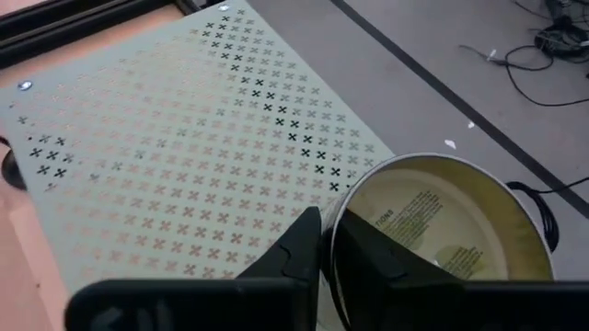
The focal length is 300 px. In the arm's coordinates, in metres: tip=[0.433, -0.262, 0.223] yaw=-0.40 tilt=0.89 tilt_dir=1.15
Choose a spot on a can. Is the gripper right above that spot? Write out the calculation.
Can: at (426, 197)
Going straight down, the gripper lands at: (312, 264)
Gap right in the image ≈ 0.041 m
Gap up in the image ≈ 0.012 m
Image right, in the arm's axes = (cos(yaw), sin(yaw)) = (cos(-0.40), sin(-0.40)) = (0.921, -0.389)
Image up, in the arm's axes = (-sin(yaw), cos(yaw)) = (0.389, 0.921)
Move = gap right · image right + gap up · image up = 0.041 · (0.921, -0.389) + 0.012 · (0.389, 0.921) = (0.042, -0.005) m
New position = tip + move = (0.433, -0.262) + (0.042, -0.005) = (0.475, -0.267) m
Distance to move = √(0.042² + (-0.005)²) = 0.042 m
Lined up (within 0.02 m)? 0.042 ≥ 0.02, so no
